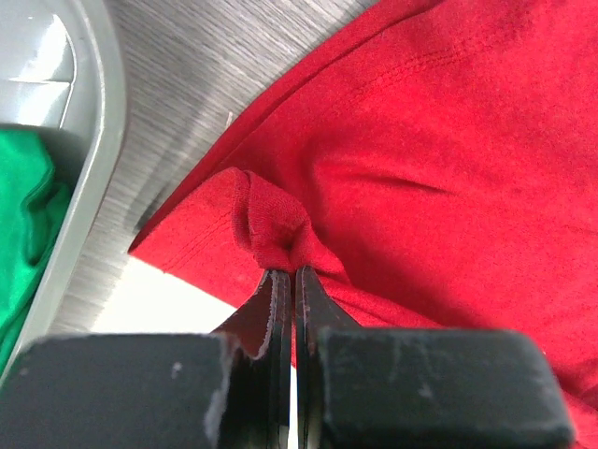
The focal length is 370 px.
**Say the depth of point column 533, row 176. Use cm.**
around 20.0 cm

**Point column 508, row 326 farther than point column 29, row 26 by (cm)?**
around 14.4 cm

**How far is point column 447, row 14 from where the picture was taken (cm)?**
around 15.9 cm

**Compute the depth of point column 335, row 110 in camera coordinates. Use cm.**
around 18.2 cm

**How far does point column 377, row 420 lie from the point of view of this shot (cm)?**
around 3.0 cm

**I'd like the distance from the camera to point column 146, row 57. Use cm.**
around 15.9 cm

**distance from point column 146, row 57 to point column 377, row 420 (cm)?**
around 17.3 cm

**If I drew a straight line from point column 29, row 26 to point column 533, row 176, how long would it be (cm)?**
around 24.9 cm

